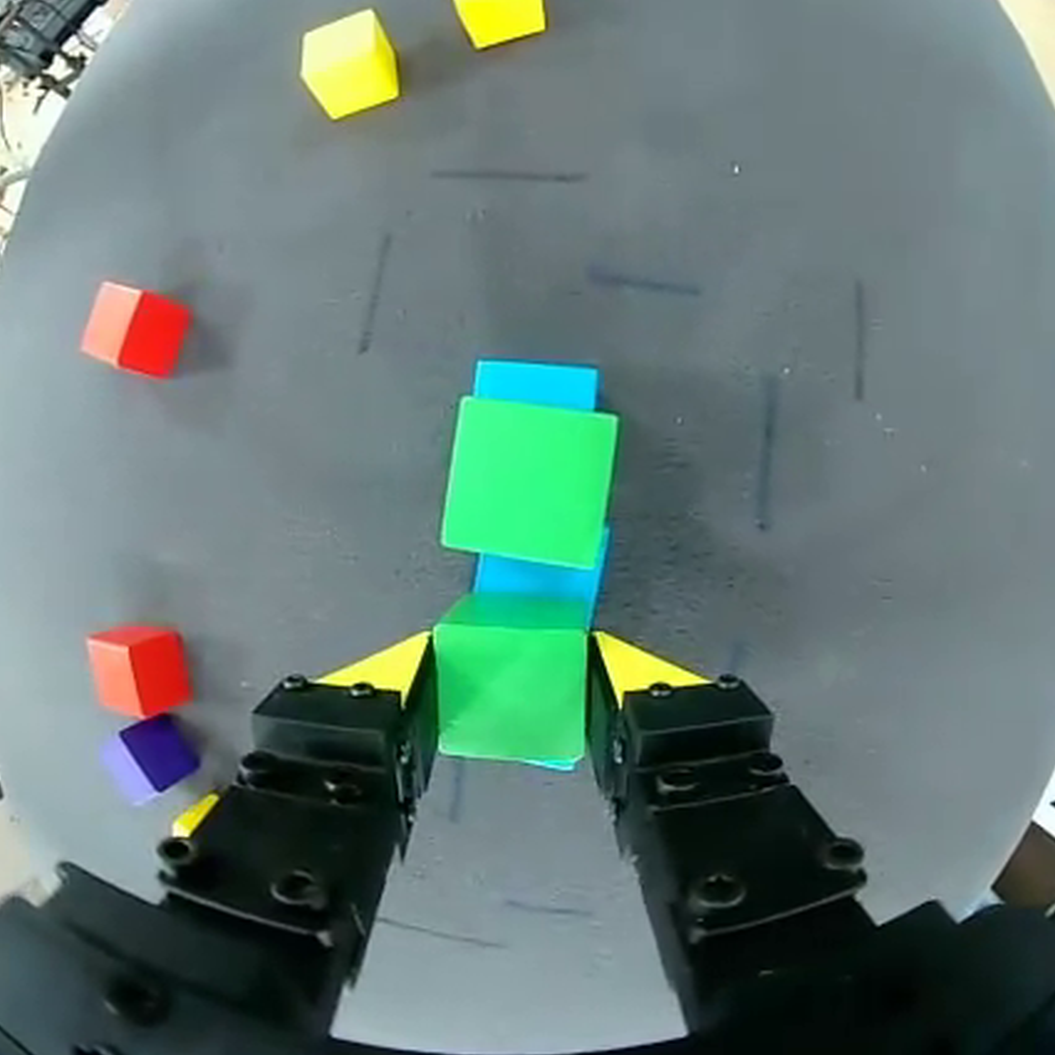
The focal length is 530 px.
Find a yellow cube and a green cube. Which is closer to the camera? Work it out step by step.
Yellow cube: pixel (491, 8), depth ≈ 14.7 cm
Green cube: pixel (533, 466), depth ≈ 9.5 cm
Depths: 9.5 < 14.7
Closer: green cube
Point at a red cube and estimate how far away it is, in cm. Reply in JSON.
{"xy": [137, 330], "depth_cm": 14.8}
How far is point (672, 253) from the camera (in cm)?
15.2
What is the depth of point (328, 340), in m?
0.164
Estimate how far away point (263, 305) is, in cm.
16.8
